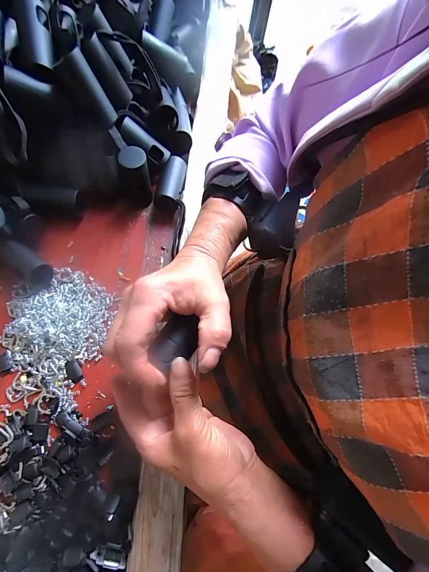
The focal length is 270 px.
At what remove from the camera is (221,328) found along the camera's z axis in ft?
0.54

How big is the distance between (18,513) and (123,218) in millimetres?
328

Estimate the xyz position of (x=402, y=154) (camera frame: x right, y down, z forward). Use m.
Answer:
(0.086, -0.058, 0.149)

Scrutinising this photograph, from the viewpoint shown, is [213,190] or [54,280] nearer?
[213,190]

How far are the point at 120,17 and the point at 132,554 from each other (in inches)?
21.98

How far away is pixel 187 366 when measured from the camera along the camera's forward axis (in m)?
0.18

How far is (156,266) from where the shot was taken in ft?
1.07

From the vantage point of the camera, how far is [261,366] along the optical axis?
264 millimetres

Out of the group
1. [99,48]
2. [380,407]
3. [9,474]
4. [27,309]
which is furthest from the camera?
[99,48]

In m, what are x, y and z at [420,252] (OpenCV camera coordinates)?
(0.092, -0.012, 0.136)

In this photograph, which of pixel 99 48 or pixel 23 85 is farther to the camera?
pixel 99 48

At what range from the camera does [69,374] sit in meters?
0.26

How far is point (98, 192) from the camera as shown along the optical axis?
0.35 meters

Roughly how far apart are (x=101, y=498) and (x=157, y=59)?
0.51 metres

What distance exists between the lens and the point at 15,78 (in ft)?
0.93

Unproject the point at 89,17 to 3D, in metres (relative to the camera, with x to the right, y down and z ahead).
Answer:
(-0.134, -0.267, 0.320)

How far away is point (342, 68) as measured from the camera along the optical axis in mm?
217

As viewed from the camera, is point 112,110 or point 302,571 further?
point 112,110

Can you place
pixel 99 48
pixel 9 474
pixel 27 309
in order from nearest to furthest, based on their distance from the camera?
pixel 9 474 < pixel 27 309 < pixel 99 48

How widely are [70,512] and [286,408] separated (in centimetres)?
21.7

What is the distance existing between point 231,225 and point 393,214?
12.7 cm

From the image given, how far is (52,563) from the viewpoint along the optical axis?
0.569 feet

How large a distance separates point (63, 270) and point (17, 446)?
0.19m
